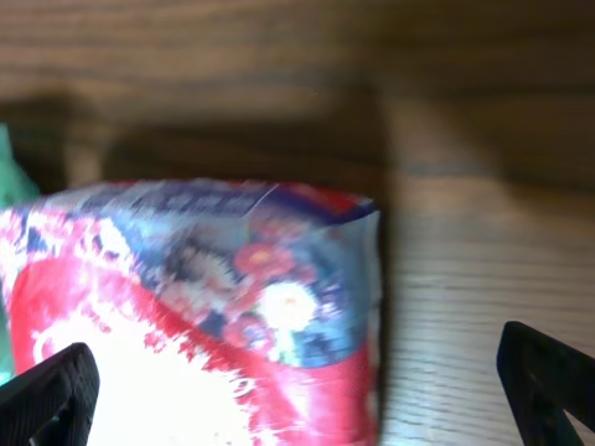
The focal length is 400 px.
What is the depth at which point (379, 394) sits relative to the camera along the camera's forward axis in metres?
0.16

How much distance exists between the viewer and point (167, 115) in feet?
0.54

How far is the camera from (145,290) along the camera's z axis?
0.11 metres

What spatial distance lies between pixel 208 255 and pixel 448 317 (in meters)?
0.09

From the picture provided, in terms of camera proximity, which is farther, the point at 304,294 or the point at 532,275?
the point at 532,275

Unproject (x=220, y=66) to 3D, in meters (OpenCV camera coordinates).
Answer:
(-0.030, -0.061, 0.154)

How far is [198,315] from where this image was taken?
0.11 m

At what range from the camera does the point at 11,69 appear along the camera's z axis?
18.4cm

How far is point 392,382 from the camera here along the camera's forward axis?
15.8 cm

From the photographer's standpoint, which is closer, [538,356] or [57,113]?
[538,356]

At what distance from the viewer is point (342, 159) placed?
0.483ft

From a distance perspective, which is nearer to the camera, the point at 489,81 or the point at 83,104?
the point at 489,81

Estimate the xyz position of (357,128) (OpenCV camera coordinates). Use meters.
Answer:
(0.021, -0.034, 0.143)

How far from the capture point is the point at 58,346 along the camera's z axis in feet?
0.41

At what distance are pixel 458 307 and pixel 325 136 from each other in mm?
78

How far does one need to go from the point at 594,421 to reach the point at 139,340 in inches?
4.10

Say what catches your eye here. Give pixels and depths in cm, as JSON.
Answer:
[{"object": "red-and-purple packet", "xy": [190, 297], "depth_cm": 10.6}]

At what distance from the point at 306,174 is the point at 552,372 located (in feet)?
0.32
